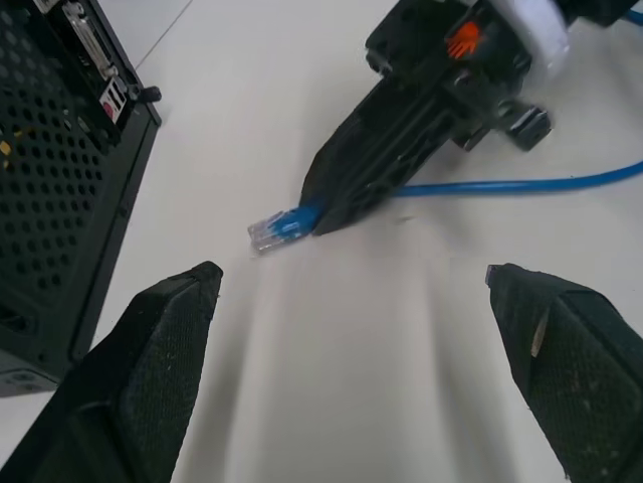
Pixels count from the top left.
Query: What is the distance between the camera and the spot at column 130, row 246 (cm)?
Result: Estimated at 19.8 centimeters.
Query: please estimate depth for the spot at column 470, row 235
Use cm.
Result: Around 16.6 centimeters.
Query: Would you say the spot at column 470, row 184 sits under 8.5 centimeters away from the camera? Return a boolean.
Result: false
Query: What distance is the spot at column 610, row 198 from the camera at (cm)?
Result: 16.6 centimeters from the camera.
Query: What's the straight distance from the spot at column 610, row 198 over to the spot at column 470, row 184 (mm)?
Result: They're about 57 millimeters apart.
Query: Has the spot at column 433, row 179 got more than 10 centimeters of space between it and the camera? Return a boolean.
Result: true
